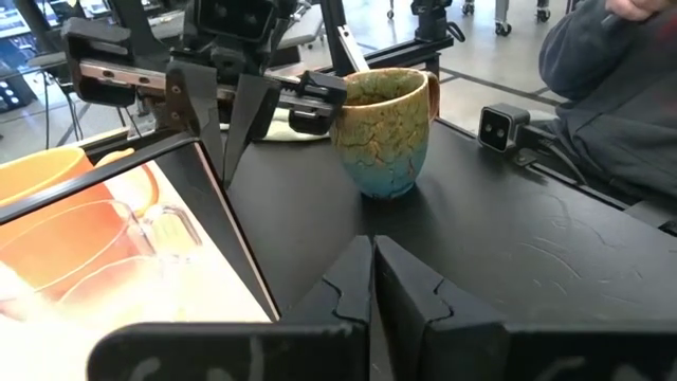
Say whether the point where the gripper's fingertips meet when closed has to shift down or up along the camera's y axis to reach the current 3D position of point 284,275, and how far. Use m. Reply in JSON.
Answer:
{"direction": "down", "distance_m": 0.052}

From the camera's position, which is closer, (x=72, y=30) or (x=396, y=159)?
(x=72, y=30)

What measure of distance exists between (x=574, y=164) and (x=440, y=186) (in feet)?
0.438

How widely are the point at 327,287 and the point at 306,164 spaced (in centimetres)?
39.1

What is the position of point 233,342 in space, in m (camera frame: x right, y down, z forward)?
(-0.011, 0.015, 0.035)

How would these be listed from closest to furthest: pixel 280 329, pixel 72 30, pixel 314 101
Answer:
pixel 280 329 → pixel 72 30 → pixel 314 101

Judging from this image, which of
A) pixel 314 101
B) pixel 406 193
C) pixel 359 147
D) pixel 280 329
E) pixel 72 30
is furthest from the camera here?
pixel 406 193

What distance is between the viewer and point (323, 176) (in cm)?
42.5

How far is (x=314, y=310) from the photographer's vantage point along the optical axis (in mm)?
61

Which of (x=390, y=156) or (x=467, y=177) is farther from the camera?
(x=467, y=177)

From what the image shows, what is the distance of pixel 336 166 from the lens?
0.438 meters

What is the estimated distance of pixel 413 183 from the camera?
1.211ft

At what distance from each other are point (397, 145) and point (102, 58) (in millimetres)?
230

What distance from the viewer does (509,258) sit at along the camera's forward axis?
274 millimetres

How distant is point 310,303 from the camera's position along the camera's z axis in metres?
0.064

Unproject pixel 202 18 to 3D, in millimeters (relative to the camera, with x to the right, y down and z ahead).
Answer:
(-90, -114, 221)

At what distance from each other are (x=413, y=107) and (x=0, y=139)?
17.720ft

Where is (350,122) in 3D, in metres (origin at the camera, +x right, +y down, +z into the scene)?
(0.008, -0.063, 0.302)

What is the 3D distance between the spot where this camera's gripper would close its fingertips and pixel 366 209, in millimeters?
248

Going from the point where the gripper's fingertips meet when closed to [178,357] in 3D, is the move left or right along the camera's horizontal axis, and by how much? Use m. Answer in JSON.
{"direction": "left", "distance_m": 0.027}

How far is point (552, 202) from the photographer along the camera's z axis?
0.316 m

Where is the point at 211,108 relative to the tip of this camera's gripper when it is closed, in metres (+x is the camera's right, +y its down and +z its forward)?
(-0.095, -0.075, 0.114)

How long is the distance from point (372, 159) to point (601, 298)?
202 millimetres

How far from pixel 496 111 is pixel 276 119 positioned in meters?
0.318

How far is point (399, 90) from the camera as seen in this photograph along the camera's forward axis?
0.360 m

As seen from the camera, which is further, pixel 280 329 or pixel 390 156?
pixel 390 156

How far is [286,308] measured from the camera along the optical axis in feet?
0.888
